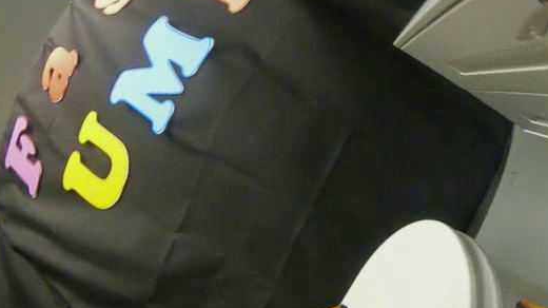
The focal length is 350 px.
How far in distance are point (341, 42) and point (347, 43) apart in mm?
22

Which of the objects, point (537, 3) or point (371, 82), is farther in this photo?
point (371, 82)

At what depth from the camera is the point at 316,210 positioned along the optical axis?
40.70 inches

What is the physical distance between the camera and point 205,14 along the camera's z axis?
1159 mm

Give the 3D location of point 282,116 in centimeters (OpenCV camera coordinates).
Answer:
(2.4, -13.0, 107.9)

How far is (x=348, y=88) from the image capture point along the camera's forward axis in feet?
3.514

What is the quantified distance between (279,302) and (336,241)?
29.4 cm

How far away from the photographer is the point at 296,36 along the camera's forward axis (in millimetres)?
1109

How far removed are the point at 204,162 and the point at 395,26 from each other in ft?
2.586

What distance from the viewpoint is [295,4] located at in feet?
3.695

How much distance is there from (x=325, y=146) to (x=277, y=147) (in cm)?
14.7

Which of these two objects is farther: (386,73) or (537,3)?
(386,73)

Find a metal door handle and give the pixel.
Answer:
(545,6)

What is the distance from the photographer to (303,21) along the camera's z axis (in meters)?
1.116

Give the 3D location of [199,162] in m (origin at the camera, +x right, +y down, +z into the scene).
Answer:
(-0.242, 0.029, 1.093)

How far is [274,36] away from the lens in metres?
1.117

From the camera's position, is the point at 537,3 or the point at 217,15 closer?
the point at 537,3

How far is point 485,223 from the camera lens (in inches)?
34.76
